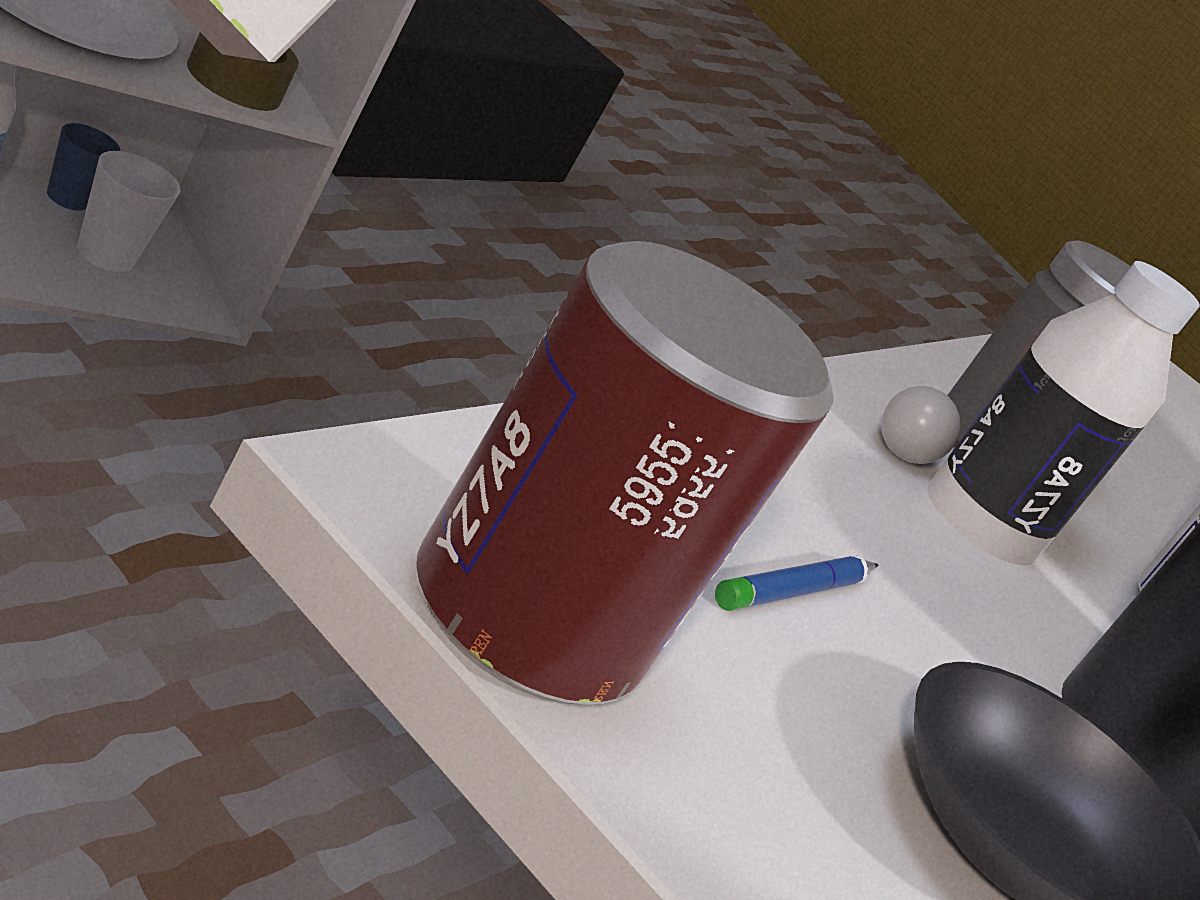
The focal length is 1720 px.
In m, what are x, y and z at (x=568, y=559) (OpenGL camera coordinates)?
(-0.008, -0.028, -0.441)

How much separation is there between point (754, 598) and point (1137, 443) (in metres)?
0.433

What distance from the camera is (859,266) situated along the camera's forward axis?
329.1 centimetres

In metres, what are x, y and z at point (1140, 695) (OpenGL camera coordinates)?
(0.186, -0.085, -0.591)

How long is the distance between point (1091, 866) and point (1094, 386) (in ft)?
0.670

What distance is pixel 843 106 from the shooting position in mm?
4267

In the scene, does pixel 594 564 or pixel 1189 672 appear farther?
pixel 1189 672

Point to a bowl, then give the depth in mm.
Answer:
[1046, 793], 554 mm

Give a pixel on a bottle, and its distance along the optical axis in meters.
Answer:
(1063, 417), 0.671 meters

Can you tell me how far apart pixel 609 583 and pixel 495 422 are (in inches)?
2.16

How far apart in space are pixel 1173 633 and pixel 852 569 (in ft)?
0.361

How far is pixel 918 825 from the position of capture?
0.512m

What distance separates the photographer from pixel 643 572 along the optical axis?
443 mm

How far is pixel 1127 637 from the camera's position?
0.605 metres

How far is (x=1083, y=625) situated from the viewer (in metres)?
0.690

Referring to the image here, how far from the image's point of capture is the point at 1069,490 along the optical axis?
68.5 cm

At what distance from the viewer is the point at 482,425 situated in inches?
22.55

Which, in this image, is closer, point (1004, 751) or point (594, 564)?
point (594, 564)

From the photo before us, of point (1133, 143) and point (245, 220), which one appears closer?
point (245, 220)
